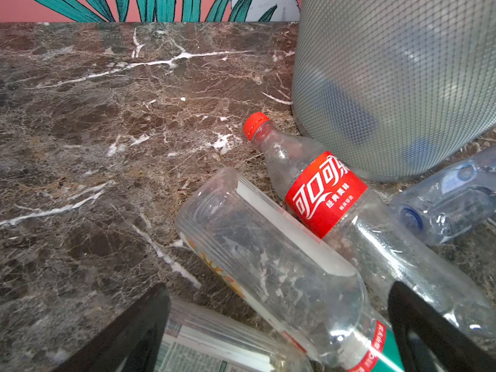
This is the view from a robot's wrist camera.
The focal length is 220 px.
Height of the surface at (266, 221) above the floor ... 6.5cm
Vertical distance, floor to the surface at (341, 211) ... 5.8cm
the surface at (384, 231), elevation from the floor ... 5.6cm
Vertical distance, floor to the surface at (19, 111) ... 0.0cm
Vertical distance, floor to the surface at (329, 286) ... 6.0cm
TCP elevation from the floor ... 11.1cm
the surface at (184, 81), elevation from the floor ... 0.0cm
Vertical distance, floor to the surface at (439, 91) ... 11.9cm
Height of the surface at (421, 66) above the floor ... 13.1cm
